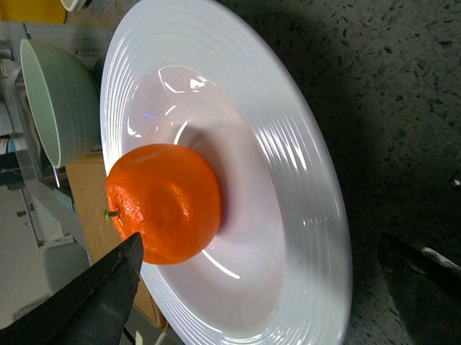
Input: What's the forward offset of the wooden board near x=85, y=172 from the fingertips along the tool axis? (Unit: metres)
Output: ~0.28 m
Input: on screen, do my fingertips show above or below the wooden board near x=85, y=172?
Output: Below
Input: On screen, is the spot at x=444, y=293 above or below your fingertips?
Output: Below
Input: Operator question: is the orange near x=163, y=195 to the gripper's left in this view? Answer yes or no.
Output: Yes
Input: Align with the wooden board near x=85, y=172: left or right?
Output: Left
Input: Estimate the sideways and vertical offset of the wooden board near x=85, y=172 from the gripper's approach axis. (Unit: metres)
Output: Left 0.22 m, then down 0.13 m
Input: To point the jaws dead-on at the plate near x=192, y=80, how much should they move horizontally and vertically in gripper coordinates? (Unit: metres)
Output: Left 0.03 m, then up 0.04 m
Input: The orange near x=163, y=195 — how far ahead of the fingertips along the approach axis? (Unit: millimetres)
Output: ~48 mm
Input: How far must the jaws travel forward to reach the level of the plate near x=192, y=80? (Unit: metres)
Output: ~0.08 m
